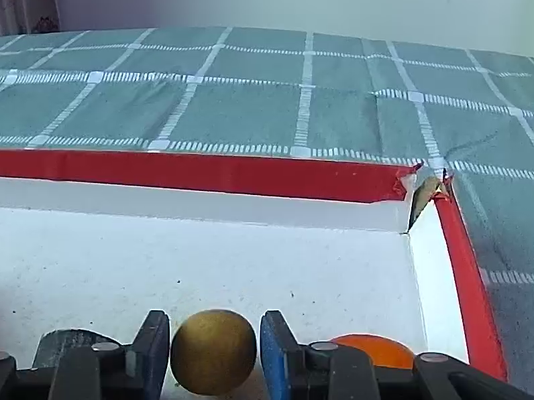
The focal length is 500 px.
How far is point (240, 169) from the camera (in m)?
0.238
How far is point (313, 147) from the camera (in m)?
0.317
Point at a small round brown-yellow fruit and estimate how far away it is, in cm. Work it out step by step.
Position in the image: (214, 352)
Edge pixels: (213, 309), (213, 396)
Span in the image = 396 - 309 = 87 px
True span ≈ 2.5 cm
Distance = focal length · true span / span in the image = 500 · 2.5 / 87 = 14.4 cm
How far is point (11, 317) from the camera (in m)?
0.201
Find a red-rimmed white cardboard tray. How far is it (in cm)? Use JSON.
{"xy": [153, 163], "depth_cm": 24.4}
